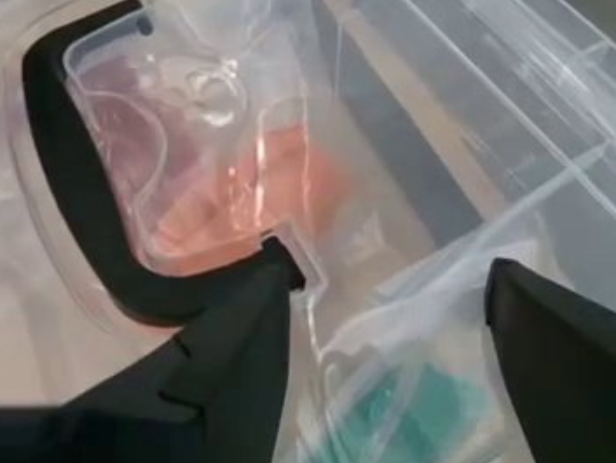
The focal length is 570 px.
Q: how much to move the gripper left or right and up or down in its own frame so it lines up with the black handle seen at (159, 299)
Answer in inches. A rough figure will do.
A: left 4 in / down 3 in
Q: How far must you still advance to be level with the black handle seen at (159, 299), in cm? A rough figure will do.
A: 13 cm
